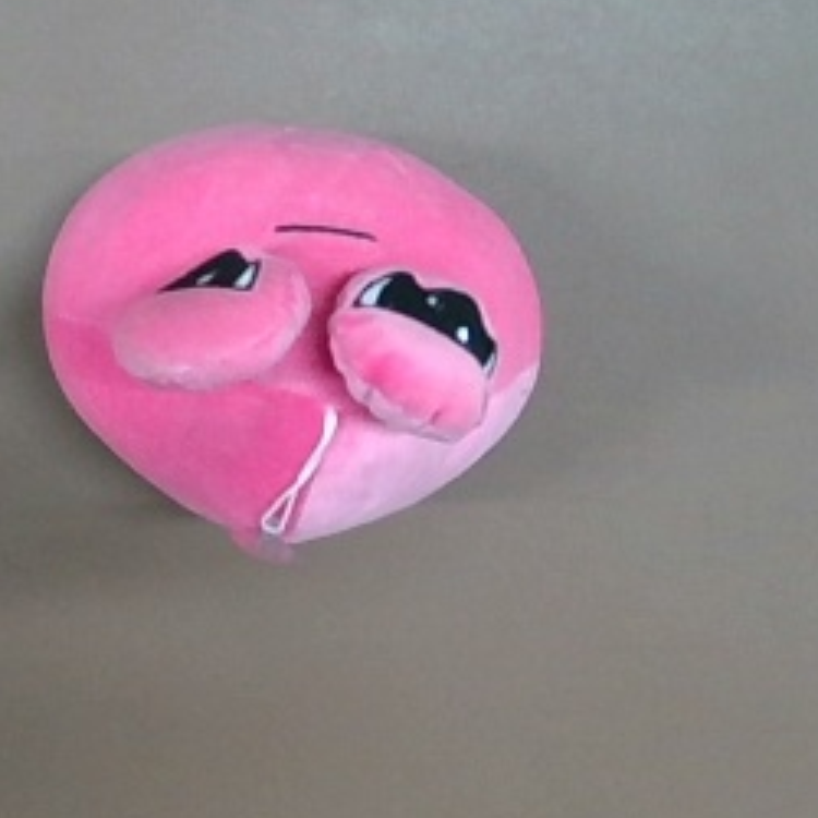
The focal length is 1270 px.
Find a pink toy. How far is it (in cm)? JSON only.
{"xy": [292, 322], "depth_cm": 37.2}
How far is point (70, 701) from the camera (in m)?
0.608
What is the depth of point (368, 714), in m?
0.605
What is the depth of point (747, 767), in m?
0.606
